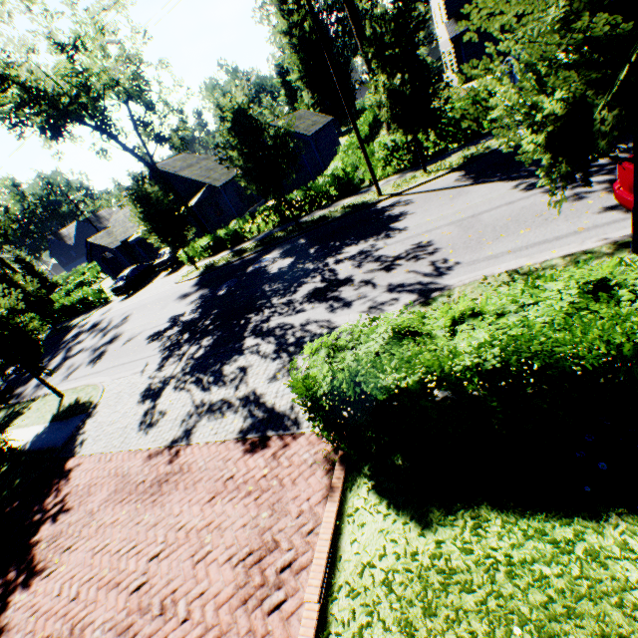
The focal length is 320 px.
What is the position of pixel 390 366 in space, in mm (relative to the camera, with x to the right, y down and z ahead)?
(927, 616, 4148)

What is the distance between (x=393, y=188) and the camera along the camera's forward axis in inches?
613

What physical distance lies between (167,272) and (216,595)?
26.5 metres

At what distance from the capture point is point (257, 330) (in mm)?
10359

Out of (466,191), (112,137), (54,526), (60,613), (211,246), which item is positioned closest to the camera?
(60,613)

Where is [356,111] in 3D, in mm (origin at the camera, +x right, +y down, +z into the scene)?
(6270, -34859, 53500)

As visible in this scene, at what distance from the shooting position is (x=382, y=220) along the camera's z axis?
13102 millimetres

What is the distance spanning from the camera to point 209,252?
23453 mm

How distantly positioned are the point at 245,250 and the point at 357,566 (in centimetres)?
1784

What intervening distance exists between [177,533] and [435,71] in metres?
67.8

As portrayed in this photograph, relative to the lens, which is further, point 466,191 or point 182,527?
point 466,191

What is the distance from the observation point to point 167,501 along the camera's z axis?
6.08 metres

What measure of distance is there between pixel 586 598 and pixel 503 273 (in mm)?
5596

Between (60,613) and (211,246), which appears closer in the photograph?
(60,613)

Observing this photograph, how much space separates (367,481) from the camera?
4.68 meters

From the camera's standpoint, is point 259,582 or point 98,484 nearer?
point 259,582

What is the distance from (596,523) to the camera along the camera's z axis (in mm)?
3135

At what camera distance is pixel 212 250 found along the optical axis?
76.4 ft

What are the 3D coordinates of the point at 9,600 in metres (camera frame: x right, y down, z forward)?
(-5.50, 5.00, 5.66)

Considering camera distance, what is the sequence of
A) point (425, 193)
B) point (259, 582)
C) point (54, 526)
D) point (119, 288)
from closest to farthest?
point (259, 582) < point (54, 526) < point (425, 193) < point (119, 288)

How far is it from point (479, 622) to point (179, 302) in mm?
17652

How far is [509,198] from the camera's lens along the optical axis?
31.4 feet

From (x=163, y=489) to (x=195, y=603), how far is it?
2.70 meters
